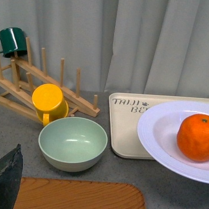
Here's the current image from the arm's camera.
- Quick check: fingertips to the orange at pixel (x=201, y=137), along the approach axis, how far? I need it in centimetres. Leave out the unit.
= 24.2
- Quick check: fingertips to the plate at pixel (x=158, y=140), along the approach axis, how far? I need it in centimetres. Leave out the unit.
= 26.6
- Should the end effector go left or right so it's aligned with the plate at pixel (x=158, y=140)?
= right
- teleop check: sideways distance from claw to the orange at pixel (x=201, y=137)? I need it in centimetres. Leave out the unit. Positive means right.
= 17.4
